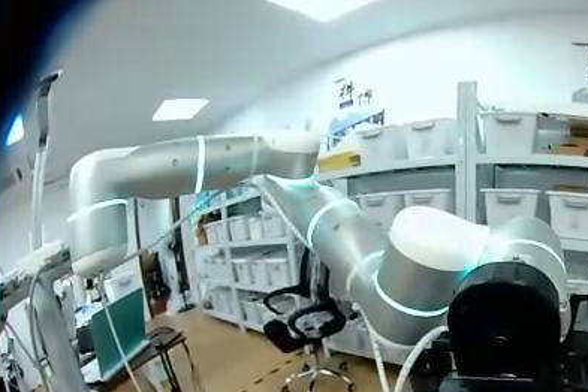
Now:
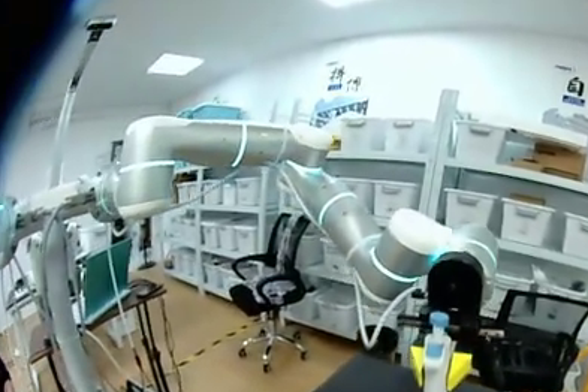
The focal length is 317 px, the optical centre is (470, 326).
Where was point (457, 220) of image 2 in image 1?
[499, 221]
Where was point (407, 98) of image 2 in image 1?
[424, 101]
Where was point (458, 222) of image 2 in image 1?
[501, 222]
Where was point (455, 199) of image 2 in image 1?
[494, 199]
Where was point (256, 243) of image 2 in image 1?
[289, 274]
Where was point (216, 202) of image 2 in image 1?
[243, 238]
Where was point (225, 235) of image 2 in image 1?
[257, 270]
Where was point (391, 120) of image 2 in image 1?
[409, 124]
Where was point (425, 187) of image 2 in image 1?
[459, 191]
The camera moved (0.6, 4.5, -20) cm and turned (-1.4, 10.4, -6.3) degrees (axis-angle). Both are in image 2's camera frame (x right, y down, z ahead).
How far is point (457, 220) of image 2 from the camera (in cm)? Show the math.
In image 1: (499, 221)
Lens distortion: small
Without the rotation = (499, 221) rotated by (1.4, -10.4, 6.3) degrees = (453, 213)
Disparity in y = 213 − 220 = -7 px, too small to triangulate
Estimated depth ≈ 172.6 cm
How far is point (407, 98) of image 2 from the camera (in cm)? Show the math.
In image 1: (424, 101)
Lens distortion: too large to triangulate
Estimated depth ≈ 192.6 cm
